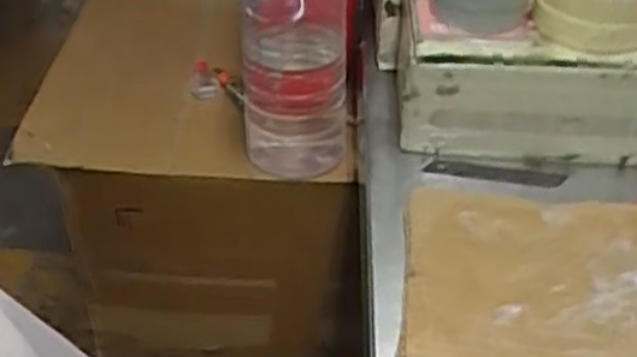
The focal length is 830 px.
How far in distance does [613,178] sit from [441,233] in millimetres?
177

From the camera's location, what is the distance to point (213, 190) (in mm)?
767

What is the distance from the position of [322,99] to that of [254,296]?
24.9 centimetres

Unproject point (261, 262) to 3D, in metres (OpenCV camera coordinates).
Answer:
(-0.057, 0.085, 0.839)

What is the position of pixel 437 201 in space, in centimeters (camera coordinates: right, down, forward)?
(8.4, 1.6, 59.3)

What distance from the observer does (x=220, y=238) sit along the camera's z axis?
2.674 ft

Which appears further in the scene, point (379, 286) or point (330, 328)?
point (330, 328)

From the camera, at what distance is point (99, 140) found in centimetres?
83.3

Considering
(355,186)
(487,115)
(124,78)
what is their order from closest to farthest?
(487,115) < (355,186) < (124,78)

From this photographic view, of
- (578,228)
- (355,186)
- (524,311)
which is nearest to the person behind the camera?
(524,311)

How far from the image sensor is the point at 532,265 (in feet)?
1.774

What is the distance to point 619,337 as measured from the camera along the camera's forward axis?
1.642 ft

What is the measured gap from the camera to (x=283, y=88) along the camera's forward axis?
70.4cm

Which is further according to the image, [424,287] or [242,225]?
[242,225]

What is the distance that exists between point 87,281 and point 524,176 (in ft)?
1.554

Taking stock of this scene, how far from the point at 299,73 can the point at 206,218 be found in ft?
0.606

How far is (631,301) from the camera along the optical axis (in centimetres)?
52.5

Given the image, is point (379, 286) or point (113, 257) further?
point (113, 257)

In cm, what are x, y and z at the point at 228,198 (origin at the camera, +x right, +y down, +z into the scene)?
(-8.4, 1.9, 77.4)

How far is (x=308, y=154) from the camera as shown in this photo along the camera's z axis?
30.51 inches

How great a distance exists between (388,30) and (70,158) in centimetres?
34.6

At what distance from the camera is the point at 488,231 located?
22.30 inches

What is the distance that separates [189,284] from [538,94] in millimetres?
421
